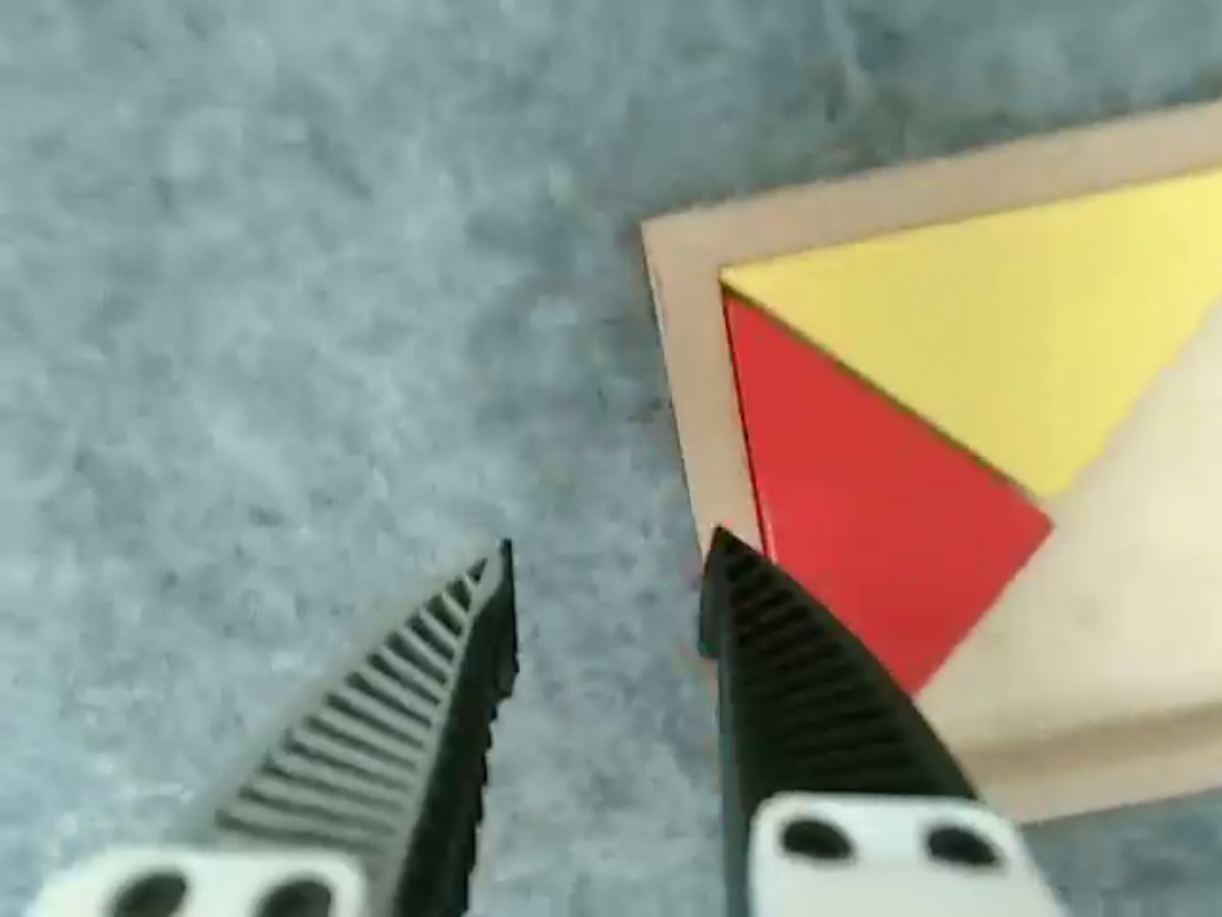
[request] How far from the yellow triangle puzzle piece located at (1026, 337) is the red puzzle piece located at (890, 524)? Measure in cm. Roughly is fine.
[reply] 4 centimetres
